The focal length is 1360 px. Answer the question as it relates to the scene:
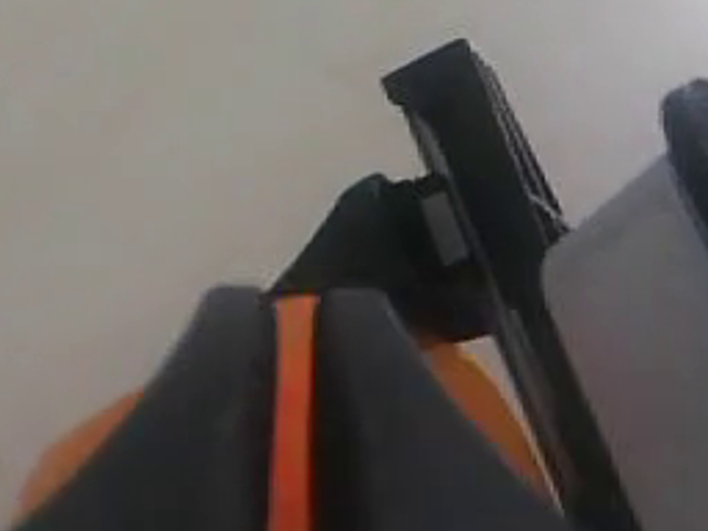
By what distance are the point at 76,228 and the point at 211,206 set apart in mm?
54

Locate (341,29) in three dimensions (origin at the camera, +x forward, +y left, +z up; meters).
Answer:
(0.625, 0.006, 0.109)

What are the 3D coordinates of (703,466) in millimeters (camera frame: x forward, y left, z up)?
(175, -43, -24)

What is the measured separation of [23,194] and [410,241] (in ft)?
1.06

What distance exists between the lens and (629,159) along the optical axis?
0.59 m

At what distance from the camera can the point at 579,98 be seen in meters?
0.61

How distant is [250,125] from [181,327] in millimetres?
109

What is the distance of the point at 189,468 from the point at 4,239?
1.508ft

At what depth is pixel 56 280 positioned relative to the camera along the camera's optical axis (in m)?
0.52

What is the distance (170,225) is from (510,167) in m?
0.31

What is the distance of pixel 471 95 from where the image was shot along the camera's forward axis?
0.25 meters

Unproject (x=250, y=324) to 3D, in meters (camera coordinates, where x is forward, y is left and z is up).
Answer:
(0.108, 0.008, -0.005)

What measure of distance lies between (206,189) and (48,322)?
8.7 centimetres

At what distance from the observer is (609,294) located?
0.609ft

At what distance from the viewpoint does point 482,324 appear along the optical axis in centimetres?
25.7

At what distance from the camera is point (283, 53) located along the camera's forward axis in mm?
610

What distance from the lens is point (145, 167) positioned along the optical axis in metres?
0.56

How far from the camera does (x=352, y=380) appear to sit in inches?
3.94
